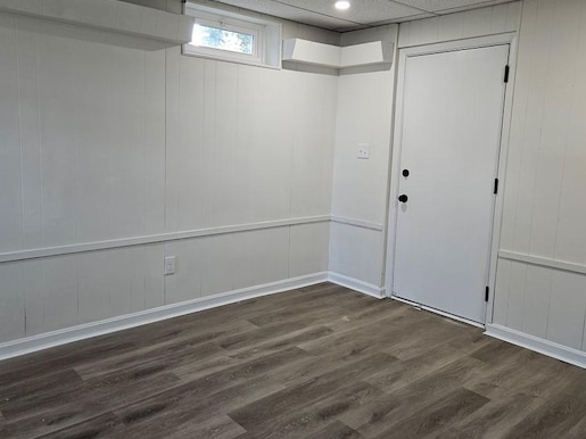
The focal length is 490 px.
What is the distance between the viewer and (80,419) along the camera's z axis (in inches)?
93.3

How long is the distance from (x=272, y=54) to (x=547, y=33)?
202 centimetres

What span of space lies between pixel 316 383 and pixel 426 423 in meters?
0.63

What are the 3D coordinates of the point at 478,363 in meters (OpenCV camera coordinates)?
(1.17, 0.91, 3.17)

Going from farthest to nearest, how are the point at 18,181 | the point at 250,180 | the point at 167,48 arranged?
the point at 250,180 > the point at 167,48 > the point at 18,181

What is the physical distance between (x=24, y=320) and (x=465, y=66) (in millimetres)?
3487

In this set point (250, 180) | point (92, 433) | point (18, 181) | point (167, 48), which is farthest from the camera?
point (250, 180)

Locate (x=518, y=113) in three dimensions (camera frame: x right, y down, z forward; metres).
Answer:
(1.54, -0.73, 3.38)

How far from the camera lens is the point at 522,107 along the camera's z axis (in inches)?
132

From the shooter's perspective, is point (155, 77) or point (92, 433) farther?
point (155, 77)

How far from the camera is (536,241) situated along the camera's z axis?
3.34 meters

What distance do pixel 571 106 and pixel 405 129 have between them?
4.23ft

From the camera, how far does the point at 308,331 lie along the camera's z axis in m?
3.56

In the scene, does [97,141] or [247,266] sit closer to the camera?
[97,141]

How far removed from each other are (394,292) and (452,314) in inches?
22.1

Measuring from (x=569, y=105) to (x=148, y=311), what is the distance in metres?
3.14

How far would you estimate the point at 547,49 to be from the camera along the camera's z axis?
10.5 feet

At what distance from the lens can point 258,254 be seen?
4.20 m

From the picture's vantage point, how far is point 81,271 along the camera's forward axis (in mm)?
3178

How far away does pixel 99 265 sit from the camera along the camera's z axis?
326 centimetres

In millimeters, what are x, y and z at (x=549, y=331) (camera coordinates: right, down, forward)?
(1702, 744, 3334)

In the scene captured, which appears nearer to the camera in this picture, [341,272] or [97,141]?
[97,141]

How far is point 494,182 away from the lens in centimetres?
357
